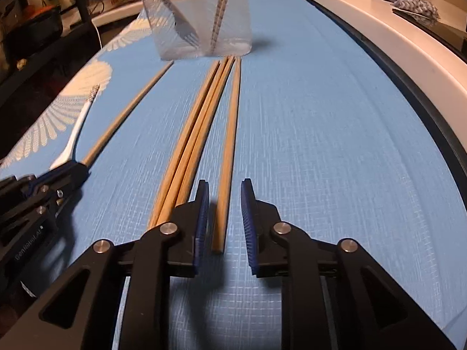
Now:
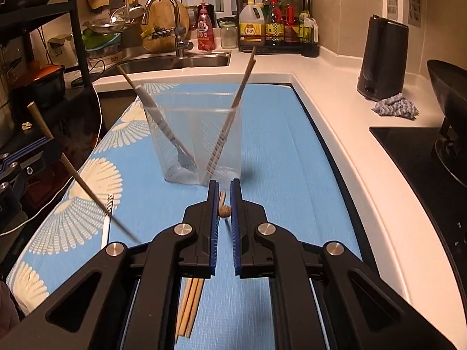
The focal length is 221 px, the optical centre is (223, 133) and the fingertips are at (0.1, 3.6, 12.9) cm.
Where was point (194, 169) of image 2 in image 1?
[196, 42]
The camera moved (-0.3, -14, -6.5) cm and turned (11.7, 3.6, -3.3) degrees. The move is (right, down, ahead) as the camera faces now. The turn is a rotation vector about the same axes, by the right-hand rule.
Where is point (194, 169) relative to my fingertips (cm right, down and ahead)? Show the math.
Same point in image 1: (196, 42)
Lens distortion: too large to triangulate
Estimated depth: about 36.6 cm
Right of the camera = (x - centre x) * depth / focal length = (194 - 223) * 36.6 / 221 = -4.8 cm
Down from the camera = (y - centre y) * depth / focal length = (169 - 133) * 36.6 / 221 = 6.0 cm
Offset = (right, down, depth) - fingertips = (-4.8, 6.0, 36.6) - (0.1, 3.6, 12.9) = (-4.9, 2.4, 23.7) cm
If I closed now, would that point be between the fingertips? no
